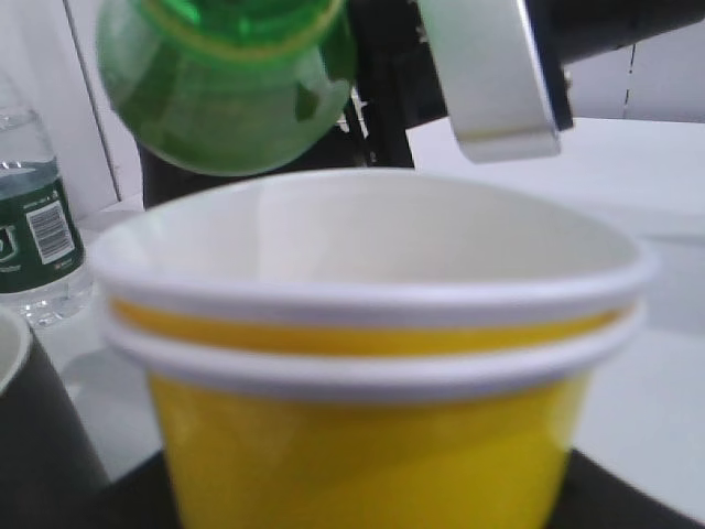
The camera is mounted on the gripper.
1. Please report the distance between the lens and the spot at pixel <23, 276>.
0.276 m
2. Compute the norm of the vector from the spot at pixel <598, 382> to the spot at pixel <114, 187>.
0.383 m
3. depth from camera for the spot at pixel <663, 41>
0.541 m
